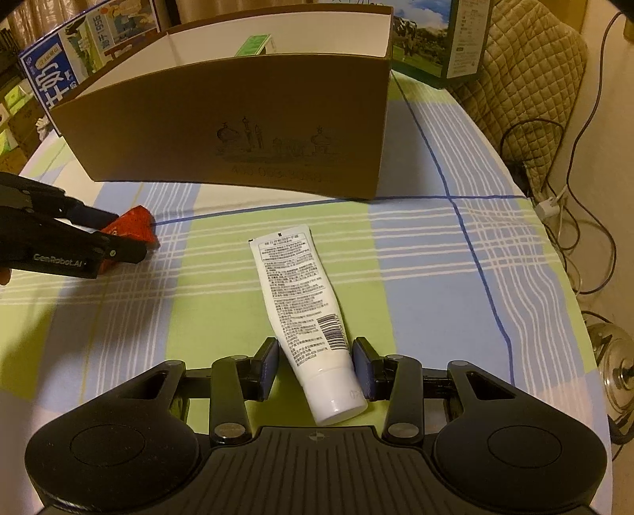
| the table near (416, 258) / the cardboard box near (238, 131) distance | 6.2 inches |
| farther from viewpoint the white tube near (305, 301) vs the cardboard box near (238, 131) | the cardboard box |
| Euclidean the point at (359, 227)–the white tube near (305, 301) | 3.3 inches |
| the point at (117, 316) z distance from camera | 7.5 inches |
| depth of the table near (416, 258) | 7.9 inches |
